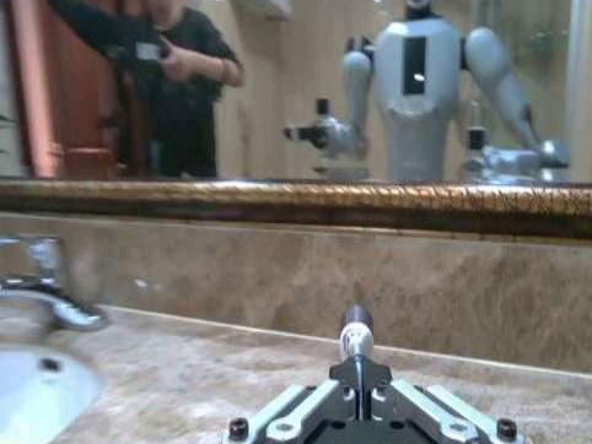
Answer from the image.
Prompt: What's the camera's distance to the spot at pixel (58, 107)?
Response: about 2.51 metres

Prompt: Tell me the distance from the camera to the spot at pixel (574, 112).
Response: about 1.76 metres

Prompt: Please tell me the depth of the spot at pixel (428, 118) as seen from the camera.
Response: about 1.27 metres

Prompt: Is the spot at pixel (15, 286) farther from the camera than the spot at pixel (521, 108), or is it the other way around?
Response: the spot at pixel (521, 108)

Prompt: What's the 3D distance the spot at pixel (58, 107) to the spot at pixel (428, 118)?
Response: about 2.21 metres

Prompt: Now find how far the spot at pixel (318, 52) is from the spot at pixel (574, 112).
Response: about 1.84 metres

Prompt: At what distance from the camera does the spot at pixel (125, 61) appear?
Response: about 1.69 metres

